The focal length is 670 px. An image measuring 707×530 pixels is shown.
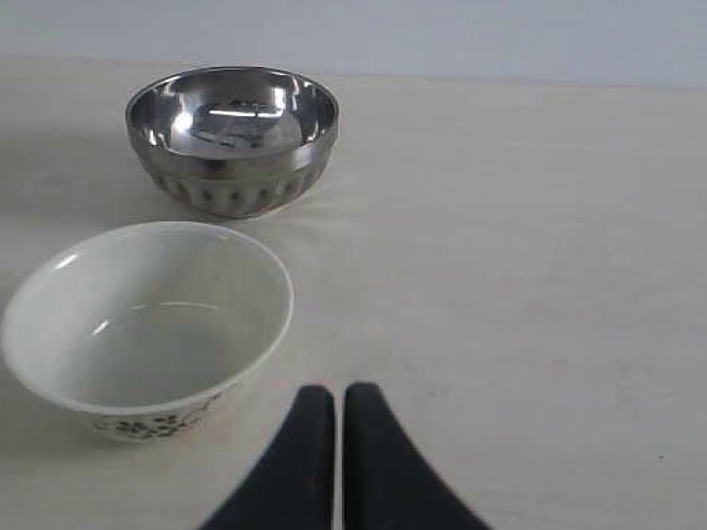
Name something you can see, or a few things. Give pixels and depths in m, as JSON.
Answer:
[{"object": "dimpled steel bowl", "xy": [233, 137], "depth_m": 0.476}, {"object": "white bowl", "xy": [149, 325], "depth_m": 0.365}]

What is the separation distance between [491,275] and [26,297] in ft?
0.860

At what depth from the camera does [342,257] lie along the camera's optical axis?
430 mm

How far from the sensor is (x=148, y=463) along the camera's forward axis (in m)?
0.302

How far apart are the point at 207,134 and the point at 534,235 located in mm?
238

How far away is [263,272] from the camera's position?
34.3cm

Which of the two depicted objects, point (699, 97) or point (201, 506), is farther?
point (699, 97)

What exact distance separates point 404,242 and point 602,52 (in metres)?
0.338

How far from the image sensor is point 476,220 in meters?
0.471

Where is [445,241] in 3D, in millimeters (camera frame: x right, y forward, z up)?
(61, 450, 16)

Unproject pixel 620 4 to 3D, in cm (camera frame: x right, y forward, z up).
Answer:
(24.0, 61.2, 23.5)

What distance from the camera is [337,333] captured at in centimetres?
37.4

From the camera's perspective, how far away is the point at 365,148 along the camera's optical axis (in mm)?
550

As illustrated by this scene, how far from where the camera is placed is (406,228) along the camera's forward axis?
18.10 inches

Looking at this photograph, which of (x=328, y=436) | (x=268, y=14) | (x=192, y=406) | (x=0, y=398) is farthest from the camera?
(x=268, y=14)

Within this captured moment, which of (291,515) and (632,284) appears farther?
(632,284)

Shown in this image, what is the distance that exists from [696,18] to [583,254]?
1.051ft

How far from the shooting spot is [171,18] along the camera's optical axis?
2.094 ft
